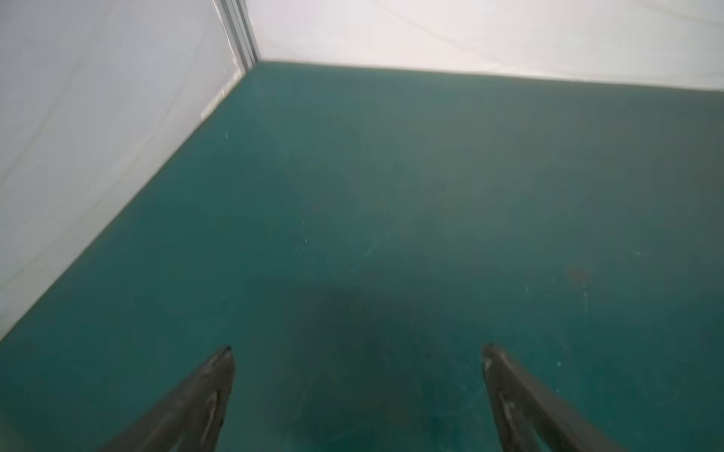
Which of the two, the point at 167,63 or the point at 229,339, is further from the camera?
the point at 167,63

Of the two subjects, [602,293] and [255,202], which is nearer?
[602,293]

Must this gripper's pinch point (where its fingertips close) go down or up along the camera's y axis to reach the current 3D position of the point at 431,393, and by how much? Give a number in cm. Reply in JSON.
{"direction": "down", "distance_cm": 5.0}

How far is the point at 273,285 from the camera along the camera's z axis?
20.0cm

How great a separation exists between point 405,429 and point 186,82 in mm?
424

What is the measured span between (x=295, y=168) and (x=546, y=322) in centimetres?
25.1

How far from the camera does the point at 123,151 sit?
10.85 inches

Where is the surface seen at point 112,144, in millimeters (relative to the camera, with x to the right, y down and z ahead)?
(-257, -71, 265)

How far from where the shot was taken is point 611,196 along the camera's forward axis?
23.3 cm

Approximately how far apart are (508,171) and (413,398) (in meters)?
0.215

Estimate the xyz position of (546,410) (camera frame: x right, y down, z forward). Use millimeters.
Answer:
(53, 51, 71)

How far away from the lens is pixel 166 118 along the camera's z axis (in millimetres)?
318

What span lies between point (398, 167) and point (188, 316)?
0.221m

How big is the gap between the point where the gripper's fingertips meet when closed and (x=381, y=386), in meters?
0.081

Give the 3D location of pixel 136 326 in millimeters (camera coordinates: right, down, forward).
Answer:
(-164, 76, 188)

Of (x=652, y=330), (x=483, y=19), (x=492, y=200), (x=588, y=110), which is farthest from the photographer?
(x=483, y=19)

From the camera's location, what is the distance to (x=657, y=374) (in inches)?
6.06

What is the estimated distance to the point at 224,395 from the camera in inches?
3.20

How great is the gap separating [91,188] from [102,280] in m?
0.102

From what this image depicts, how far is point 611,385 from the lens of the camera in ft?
0.498

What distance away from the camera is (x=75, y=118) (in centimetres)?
23.5

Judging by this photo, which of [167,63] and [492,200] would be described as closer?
[492,200]

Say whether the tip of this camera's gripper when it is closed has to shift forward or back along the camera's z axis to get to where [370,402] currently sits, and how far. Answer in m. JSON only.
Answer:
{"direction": "forward", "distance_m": 0.059}

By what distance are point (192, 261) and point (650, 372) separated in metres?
0.330

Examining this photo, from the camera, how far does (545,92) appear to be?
1.100ft

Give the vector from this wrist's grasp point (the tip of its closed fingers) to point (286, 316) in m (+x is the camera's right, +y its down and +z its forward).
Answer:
(-0.051, 0.017, 0.092)

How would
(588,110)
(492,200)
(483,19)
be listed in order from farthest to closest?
(483,19), (588,110), (492,200)
